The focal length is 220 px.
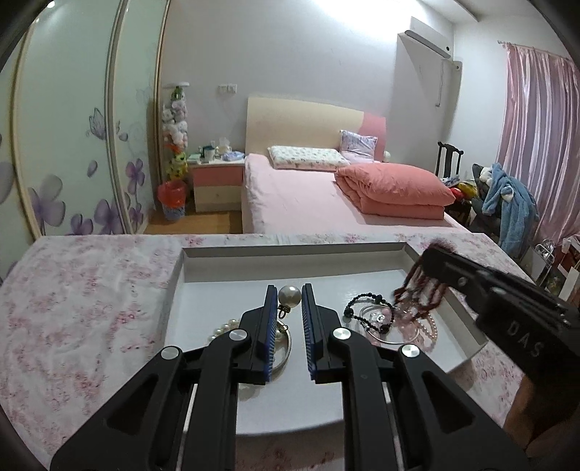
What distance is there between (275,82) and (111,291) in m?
2.124

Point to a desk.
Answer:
(83,301)

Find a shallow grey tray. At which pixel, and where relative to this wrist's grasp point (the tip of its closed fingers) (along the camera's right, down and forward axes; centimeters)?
[290,250], offset (0.2, -1.6, 15.1)

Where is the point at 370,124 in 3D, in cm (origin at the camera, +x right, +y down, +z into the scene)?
(84.7, -116.0, 203.6)

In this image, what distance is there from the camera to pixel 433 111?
6.940 ft

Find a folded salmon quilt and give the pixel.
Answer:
[392,188]

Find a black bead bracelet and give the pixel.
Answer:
(366, 308)

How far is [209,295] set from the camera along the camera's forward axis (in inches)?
9.24

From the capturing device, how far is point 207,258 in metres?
0.260

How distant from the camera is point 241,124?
187.4 centimetres

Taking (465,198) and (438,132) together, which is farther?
(438,132)

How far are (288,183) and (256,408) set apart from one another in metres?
1.381

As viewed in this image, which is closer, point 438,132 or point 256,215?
point 256,215

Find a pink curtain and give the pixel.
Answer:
[537,138]

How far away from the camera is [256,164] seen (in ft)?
5.694

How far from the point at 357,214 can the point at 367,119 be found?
1.443m

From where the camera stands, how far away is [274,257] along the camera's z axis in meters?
0.279

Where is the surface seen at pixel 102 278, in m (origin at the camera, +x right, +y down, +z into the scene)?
(-0.257, 0.059, 0.223)

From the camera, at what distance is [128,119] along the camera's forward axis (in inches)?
43.65

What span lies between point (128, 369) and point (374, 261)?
13.04 inches

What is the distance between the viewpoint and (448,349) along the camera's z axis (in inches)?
7.30

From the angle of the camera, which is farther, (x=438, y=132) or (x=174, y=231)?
(x=438, y=132)

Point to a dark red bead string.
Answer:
(417, 290)
